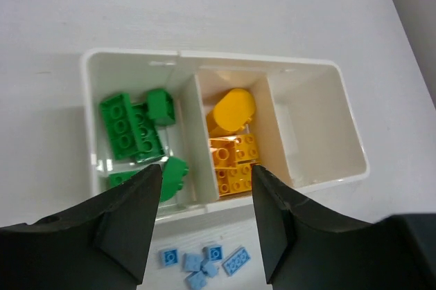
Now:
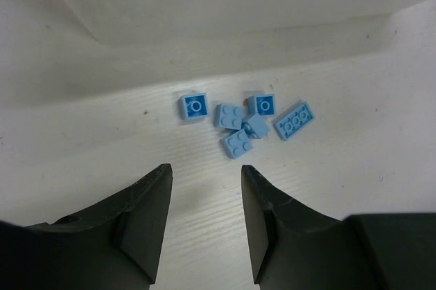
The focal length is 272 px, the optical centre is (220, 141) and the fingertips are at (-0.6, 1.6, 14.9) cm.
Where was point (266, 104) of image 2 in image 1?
[217, 252]
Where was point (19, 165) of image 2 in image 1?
out of view
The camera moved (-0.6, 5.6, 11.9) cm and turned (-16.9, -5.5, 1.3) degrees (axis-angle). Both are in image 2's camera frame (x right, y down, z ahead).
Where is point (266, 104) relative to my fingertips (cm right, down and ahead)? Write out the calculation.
Match in image 1: (217, 252)
Lens distortion: small
With the camera's turn undone = (217, 252) rotated by (16.9, 5.5, -1.3) degrees = (244, 166)
Parallax in y = 166 - 104 = 62 px
Pixels from centre = 166 - 141 = 25 px
Depth = (focal length * move down - pixels from centre * move ahead) / parallax = (272 * 5.6 - 25 * 11.9) / 62 = (1523.2 - 297.5) / 62 = 1225.7 / 62 = 19.8 cm
Right of the camera = (x - centre x) * depth / focal length = (266 - 220) * 19.8 / 272 = 3.3 cm
Down from the camera = (y - centre y) * depth / focal length = (104 - 141) * 19.8 / 272 = -2.7 cm
From the fingertips = (right, down, depth) - fingertips = (3.3, -2.7, 19.8) - (-0.6, 1.6, 14.9) = (3.9, -4.3, 4.9) cm
Between the fingers? no
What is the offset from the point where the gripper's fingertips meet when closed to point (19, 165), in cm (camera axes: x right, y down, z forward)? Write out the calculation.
Match in image 1: out of view, so can't triangulate
Estimated depth ≈ 15.3 cm
Right of the camera ≈ -11.5 cm
Down from the camera ≈ 1.3 cm
From the fingertips = (right, down, depth) - fingertips = (-11.5, 1.3, 15.3) - (-0.6, 1.6, 14.9) = (-10.9, -0.3, 0.4) cm
Between the fingers? no
